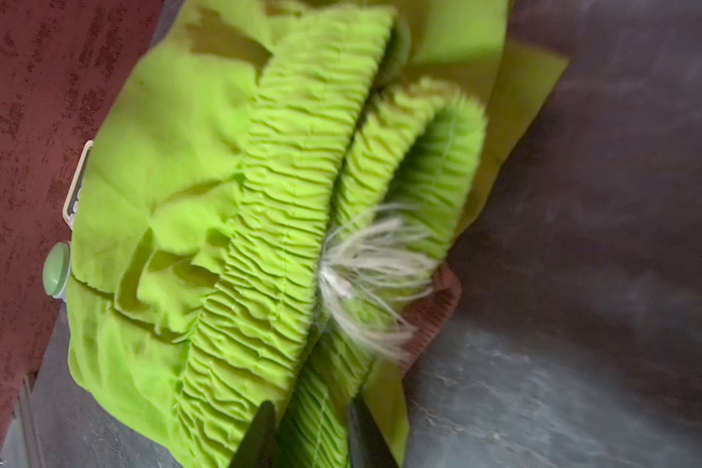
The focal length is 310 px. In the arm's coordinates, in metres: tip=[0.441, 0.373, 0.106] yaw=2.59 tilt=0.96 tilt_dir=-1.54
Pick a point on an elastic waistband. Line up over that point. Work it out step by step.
Elastic waistband: pixel (291, 216)
Spot straight below the gripper: (330, 411)
Offset right in the image ≈ 0.000 m
Offset up in the image ≈ 0.061 m
Image right, in the arm's axes = (cos(yaw), sin(yaw)) = (cos(2.59), sin(2.59)) = (-0.852, 0.524)
Image up, in the arm's axes = (-sin(yaw), cos(yaw)) = (-0.524, -0.852)
Move = offset right × image right + offset up × image up = 0.000 × (-0.852, 0.524) + 0.061 × (-0.524, -0.852) = (-0.032, -0.052) m
New position = tip + move = (0.441, 0.373) + (-0.032, -0.052) = (0.409, 0.321) m
Distance to move = √((-0.032)² + (-0.052)²) = 0.061 m
Lined up before the move (within 0.02 m)? 0.061 ≥ 0.02, so no
